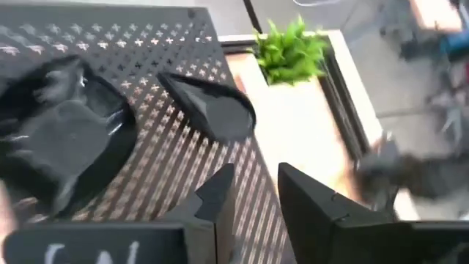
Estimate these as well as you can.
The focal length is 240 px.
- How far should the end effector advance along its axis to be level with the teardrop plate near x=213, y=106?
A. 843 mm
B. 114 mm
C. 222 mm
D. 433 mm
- B
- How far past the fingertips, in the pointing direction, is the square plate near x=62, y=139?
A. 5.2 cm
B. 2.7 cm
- A
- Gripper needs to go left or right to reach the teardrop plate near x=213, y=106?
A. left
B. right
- A
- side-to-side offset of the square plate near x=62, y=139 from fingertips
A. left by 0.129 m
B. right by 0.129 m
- A
